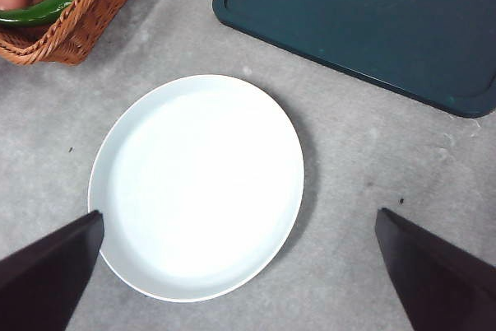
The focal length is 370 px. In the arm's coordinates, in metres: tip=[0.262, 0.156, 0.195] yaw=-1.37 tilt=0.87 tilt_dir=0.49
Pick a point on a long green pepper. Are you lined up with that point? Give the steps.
Long green pepper: pixel (39, 10)
Where the gripper would land, going straight down: (312, 271)
Gap right in the image ≈ -0.262 m
Gap up in the image ≈ 0.262 m
Image right, in the arm's axes = (cos(yaw), sin(yaw)) = (cos(-1.37), sin(-1.37)) = (0.199, -0.980)
Image up, in the arm's axes = (-sin(yaw), cos(yaw)) = (0.980, 0.199)
Move = gap right * image right + gap up * image up = -0.262 * (0.199, -0.980) + 0.262 * (0.980, 0.199) = (0.205, 0.309) m
Target = tip + move = (0.262, 0.156) + (0.205, 0.309) = (0.467, 0.465) m
Distance to move = sqrt(0.205^2 + 0.309^2) = 0.371 m
Lined up (within 0.02 m)? 0.371 >= 0.02, so no
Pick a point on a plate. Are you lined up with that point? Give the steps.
Plate: pixel (196, 187)
Where the gripper would land, going straight down: (312, 271)
Gap right in the image ≈ -0.092 m
Gap up in the image ≈ 0.067 m
Image right, in the arm's axes = (cos(yaw), sin(yaw)) = (cos(-1.37), sin(-1.37)) = (0.199, -0.980)
Image up, in the arm's axes = (-sin(yaw), cos(yaw)) = (0.980, 0.199)
Move = gap right * image right + gap up * image up = -0.092 * (0.199, -0.980) + 0.067 * (0.980, 0.199) = (0.047, 0.103) m
Target = tip + move = (0.262, 0.156) + (0.047, 0.103) = (0.309, 0.259) m
Distance to move = sqrt(0.047^2 + 0.103^2) = 0.113 m
Lined up (within 0.02 m)? 0.113 >= 0.02, so no
